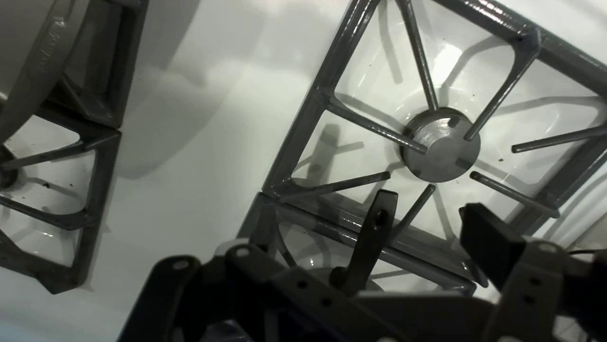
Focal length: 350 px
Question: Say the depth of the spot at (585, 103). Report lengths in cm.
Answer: 31.3 cm

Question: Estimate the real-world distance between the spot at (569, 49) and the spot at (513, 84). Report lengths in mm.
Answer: 57 mm

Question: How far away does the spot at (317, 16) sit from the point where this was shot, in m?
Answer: 0.274 m

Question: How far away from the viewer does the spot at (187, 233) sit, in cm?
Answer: 38.0 cm

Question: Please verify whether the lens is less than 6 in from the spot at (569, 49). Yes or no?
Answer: no

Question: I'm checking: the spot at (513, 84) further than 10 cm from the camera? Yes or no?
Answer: yes

